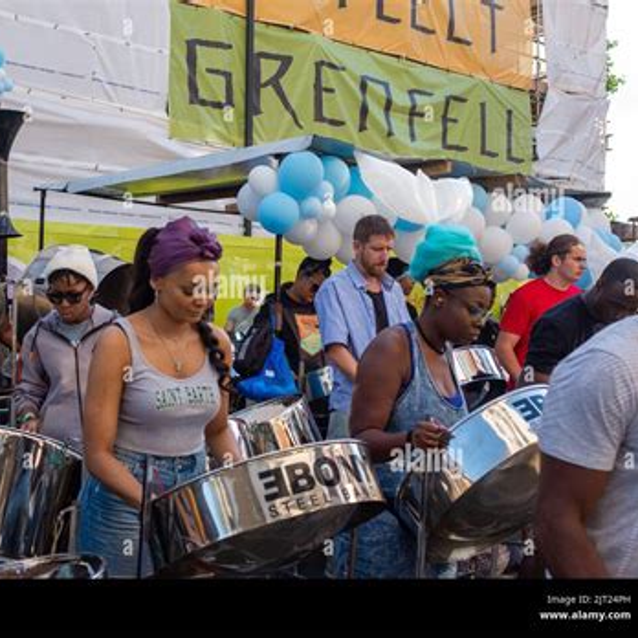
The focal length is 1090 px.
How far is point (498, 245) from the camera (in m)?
5.047
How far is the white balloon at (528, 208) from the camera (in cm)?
530.7
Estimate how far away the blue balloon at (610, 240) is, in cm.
571.9
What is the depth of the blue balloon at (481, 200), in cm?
519.1
